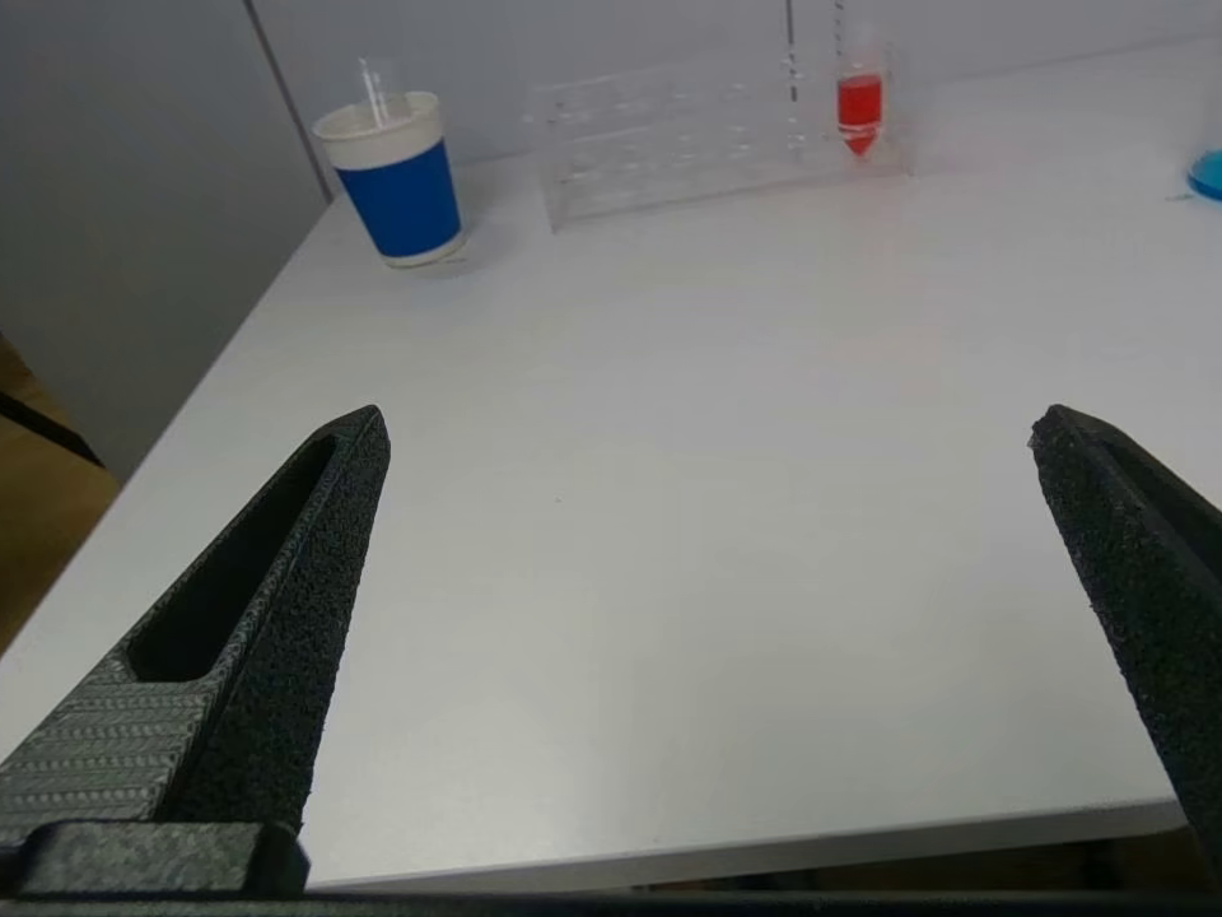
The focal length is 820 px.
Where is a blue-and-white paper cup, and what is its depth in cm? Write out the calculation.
Pixel: (386, 157)
Edge pixels: (349, 193), (450, 170)
Span in pixels = √((450 − 349)² + (193 − 170)²) = 104 px
Physical span ≈ 6.5 cm
Distance = focal length × physical span / span in pixels = 820 × 6.5 / 104 = 51.2 cm
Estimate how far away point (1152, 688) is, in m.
0.092
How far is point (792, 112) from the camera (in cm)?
59.8
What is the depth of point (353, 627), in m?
0.304
